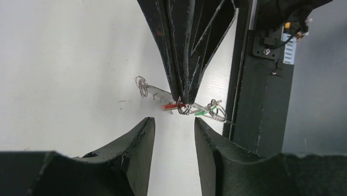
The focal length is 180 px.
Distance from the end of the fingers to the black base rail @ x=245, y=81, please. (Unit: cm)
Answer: Something like 32.3 centimetres.
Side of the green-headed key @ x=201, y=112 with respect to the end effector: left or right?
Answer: Right, I think.
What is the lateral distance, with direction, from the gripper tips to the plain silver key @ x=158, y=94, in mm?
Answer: About 38 millimetres left, I think.
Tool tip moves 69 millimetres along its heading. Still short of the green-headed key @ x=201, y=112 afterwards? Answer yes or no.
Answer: yes
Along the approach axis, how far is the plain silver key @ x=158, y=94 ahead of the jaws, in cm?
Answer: 17.7 centimetres or so.
